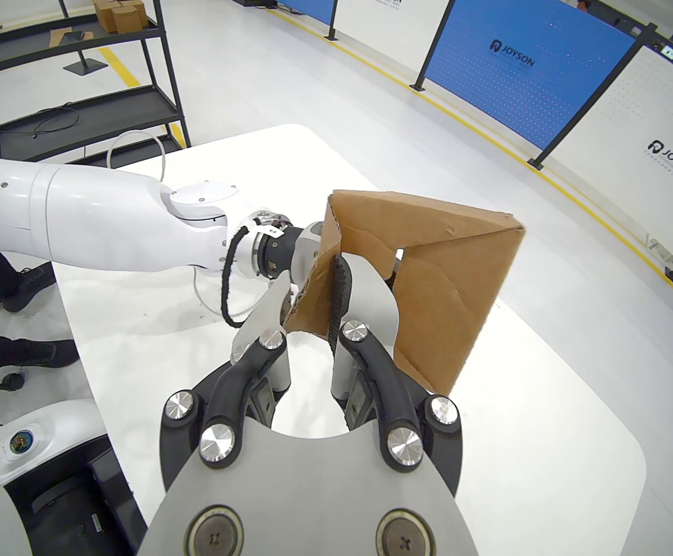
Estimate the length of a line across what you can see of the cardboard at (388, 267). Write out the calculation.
Actual size ≈ 8.7 cm
Edges: (321, 240), (489, 310)
Size in pixels = √((489 - 321)² + (310 - 240)²) = 182 px
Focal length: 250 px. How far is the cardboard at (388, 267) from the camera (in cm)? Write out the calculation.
Distance from the camera = focal length × actual size / size in pixels = 250 × 8.7 / 182 = 12.0 cm
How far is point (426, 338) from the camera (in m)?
0.130
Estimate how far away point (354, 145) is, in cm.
185.2
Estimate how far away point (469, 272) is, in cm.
11.0
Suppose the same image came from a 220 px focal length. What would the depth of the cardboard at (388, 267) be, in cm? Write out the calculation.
Distance from the camera = focal length × actual size / size in pixels = 220 × 8.7 / 182 = 10.5 cm
